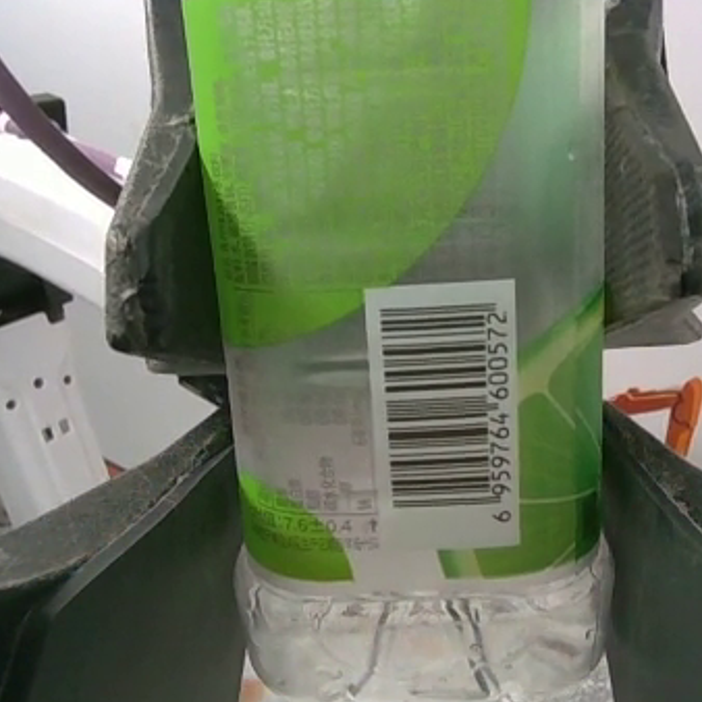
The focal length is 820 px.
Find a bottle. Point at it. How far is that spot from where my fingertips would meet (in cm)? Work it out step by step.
Where the fingertips would meet: pixel (426, 415), depth ≈ 14.9 cm
Bottle: pixel (393, 231), depth ≈ 9.0 cm
Ahead = object depth − fingertip depth = 9.0 − 14.9 = -5.9 cm
Right of the fingertips ≈ -0.3 cm
Down from the fingertips ≈ -2.8 cm
Total distance = √(ahead² + right² + down²) = √((-5.9)² + (-0.3)² + (-2.8)²) = 6.5 cm
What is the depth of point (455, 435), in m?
0.10
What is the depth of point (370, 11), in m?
0.09
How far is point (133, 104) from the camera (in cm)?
71.0
